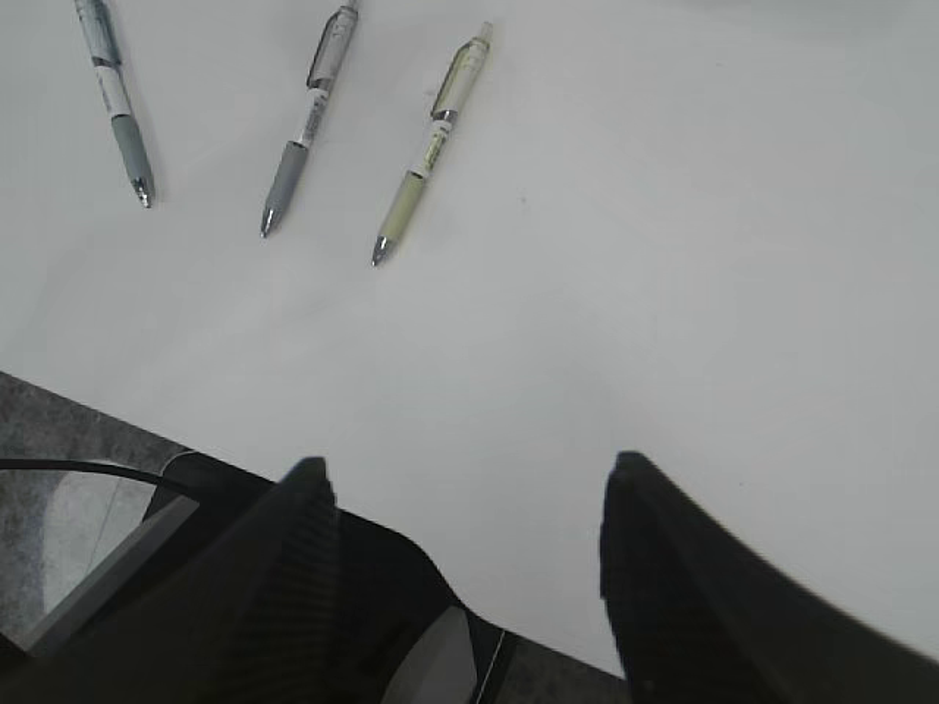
The grey pen at (x=338, y=33) sits on which side of the fingers, left or right? Relative to my fingers, the grey pen at (x=338, y=33) is on my left.
gripper pushed 23 cm where it points... still short of the grey pen at (x=338, y=33)? yes
